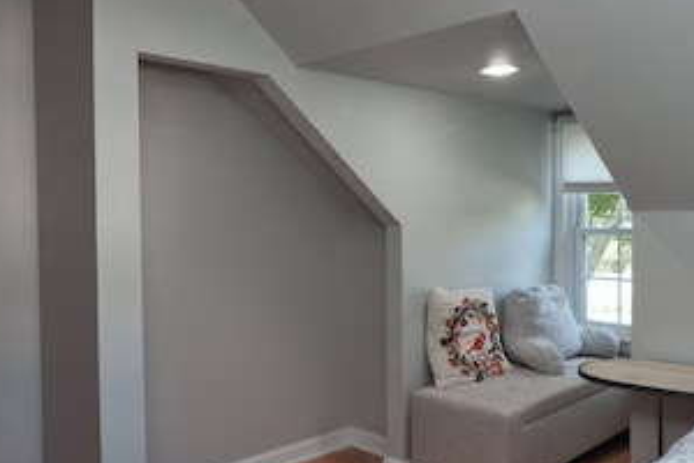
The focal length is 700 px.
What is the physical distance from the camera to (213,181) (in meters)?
3.14

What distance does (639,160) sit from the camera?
2295 millimetres

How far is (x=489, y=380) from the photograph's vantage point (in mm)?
3279

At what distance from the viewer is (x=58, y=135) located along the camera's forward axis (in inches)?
95.4

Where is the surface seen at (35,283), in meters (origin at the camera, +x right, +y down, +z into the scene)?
(-1.17, 0.20, 2.59)

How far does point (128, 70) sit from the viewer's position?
228cm

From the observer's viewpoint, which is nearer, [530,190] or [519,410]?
[519,410]

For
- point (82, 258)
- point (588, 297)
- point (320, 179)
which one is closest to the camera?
point (82, 258)

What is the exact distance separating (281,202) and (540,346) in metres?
1.47

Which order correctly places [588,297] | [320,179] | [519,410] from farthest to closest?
[588,297] > [320,179] > [519,410]

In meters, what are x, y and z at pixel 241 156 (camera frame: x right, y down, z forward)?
(-0.49, -0.35, 3.23)

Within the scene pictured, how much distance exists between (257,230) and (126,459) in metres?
1.31

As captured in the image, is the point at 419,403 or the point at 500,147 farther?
the point at 500,147

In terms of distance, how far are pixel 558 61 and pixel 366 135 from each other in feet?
3.68

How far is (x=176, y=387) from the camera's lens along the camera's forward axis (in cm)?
303

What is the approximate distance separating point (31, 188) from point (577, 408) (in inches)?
100

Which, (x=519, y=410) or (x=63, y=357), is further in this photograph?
(x=519, y=410)

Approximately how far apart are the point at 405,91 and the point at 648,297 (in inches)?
56.0

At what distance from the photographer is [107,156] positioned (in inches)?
88.0

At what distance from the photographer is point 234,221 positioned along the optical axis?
3221 millimetres

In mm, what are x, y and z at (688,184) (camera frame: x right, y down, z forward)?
(1105, -152, 2281)

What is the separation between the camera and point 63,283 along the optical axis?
242cm

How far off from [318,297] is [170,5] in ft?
5.54
